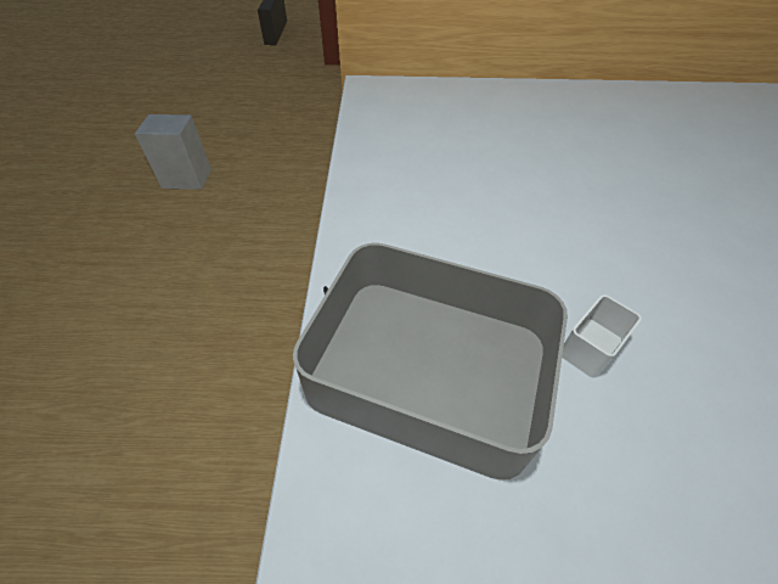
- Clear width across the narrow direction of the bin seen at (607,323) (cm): 4.6 centimeters
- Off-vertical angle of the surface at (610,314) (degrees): 0 deg
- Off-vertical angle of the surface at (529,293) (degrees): 1 deg
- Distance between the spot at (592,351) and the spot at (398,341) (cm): 22.4 centimeters
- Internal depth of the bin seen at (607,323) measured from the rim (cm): 4.8 centimeters
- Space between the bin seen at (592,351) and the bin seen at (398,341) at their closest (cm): 1.6 centimeters
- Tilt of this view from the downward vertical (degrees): 39 deg
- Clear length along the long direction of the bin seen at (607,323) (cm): 7.4 centimeters
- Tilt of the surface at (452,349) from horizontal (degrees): 0 deg
